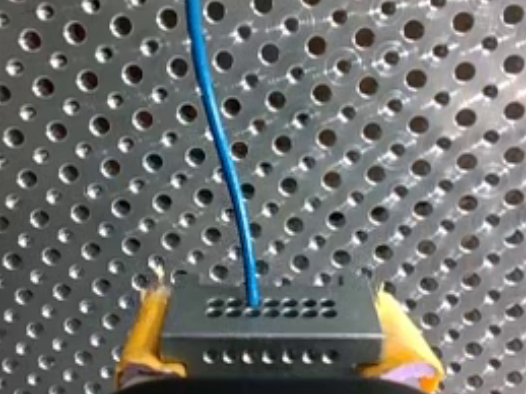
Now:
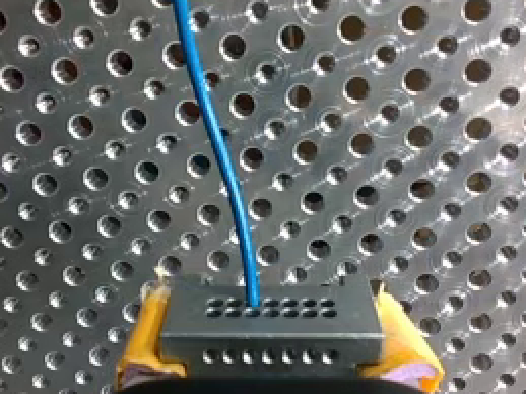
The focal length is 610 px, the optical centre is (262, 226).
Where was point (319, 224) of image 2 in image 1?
[342, 237]
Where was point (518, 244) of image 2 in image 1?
[501, 252]
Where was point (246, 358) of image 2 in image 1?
moved
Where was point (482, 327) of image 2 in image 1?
[473, 320]
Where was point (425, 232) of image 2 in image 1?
[426, 243]
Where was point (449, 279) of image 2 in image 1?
[446, 280]
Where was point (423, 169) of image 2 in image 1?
[425, 193]
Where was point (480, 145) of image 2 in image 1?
[469, 173]
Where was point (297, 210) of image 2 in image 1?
[324, 226]
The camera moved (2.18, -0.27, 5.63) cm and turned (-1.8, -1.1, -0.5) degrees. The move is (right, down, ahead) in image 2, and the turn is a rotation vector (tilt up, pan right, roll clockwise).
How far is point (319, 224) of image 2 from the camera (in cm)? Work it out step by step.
In image 1: (342, 237)
Lens distortion: small
With the camera's turn undone = (342, 237) rotated by (1.8, 1.1, 0.5) degrees = (354, 219)
Parallax in x = 354 - 319 = 35 px
Pixels from centre = 354 - 262 = 92 px
Depth = (focal length · move right - pixels from centre · move ahead) / parallax = (610 · 2.18 - 92 · 5.63) / 35 = (1329.8 - 517.96) / 35 = 811.84 / 35 = 23.2 cm
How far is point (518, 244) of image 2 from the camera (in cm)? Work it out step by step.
In image 1: (501, 252)
Lens distortion: small
With the camera's turn undone = (501, 252) rotated by (1.8, 1.1, 0.5) degrees = (514, 235)
Parallax in y = 235 - 244 = -9 px, too small to triangulate
Estimated depth ≈ 23.2 cm
